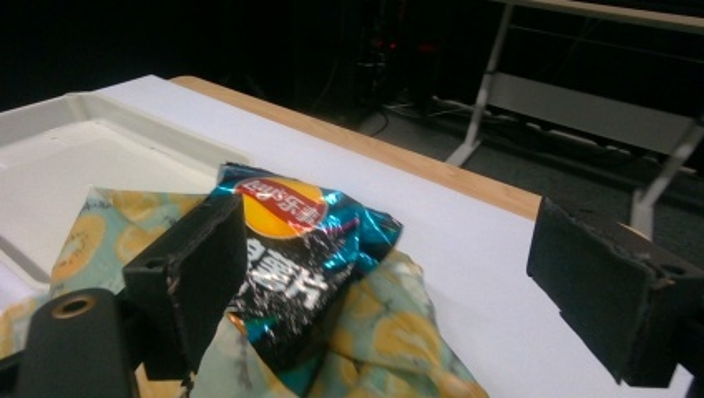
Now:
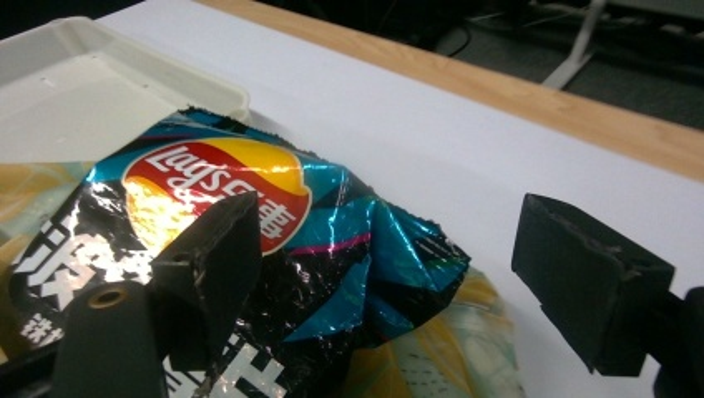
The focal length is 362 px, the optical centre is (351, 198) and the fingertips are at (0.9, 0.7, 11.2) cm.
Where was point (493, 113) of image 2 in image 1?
[410, 177]
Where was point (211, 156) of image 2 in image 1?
[274, 185]
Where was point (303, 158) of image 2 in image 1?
[319, 187]
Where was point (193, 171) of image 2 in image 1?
[268, 191]
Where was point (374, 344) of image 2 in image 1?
[357, 280]
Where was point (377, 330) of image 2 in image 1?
[360, 268]
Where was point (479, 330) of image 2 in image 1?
[405, 271]
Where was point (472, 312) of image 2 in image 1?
[403, 265]
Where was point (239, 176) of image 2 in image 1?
[291, 194]
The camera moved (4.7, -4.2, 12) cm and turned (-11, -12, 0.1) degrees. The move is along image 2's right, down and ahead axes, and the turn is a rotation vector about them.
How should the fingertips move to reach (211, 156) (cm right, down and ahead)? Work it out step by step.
Same point in image 1: (274, 185)
Lens distortion: small
With the camera's turn undone = (274, 185) rotated by (11, 12, -0.1) degrees = (350, 115)
Parallax in x = 350 - 211 = 139 px
Pixels from centre = 350 - 351 = -1 px
Depth = (focal length · move right - pixels from centre · move ahead) / parallax = (362 · 4.7 - (-1) · 12) / 139 = (1701.4 - (-12)) / 139 = 1713.4 / 139 = 12.3 cm
Right of the camera = (x - centre x) · depth / focal length = (211 - 351) · 12.3 / 362 = -4.8 cm
Down from the camera = (y - centre y) · depth / focal length = (156 - 198) · 12.3 / 362 = -1.4 cm
From the fingertips = (right, down, depth) - fingertips = (-4.8, -1.4, 12.3) - (0.9, 0.7, 11.2) = (-5.7, -2.1, 1.1) cm
Is that point where the fingertips would close? no
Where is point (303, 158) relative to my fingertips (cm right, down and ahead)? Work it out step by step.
Same point in image 1: (319, 187)
Lens distortion: small
With the camera's turn undone = (319, 187) rotated by (11, 12, -0.1) degrees = (395, 116)
Parallax in x = 395 - 303 = 92 px
Pixels from centre = 395 - 351 = 44 px
Depth = (focal length · move right - pixels from centre · move ahead) / parallax = (362 · 4.7 - 44 · 12) / 92 = (1701.4 - 528) / 92 = 1173.4 / 92 = 12.8 cm
Right of the camera = (x - centre x) · depth / focal length = (303 - 351) · 12.8 / 362 = -1.7 cm
Down from the camera = (y - centre y) · depth / focal length = (158 - 198) · 12.8 / 362 = -1.4 cm
From the fingertips = (right, down, depth) - fingertips = (-1.7, -1.4, 12.8) - (0.9, 0.7, 11.2) = (-2.6, -2.1, 1.6) cm
Is that point where the fingertips would close? no
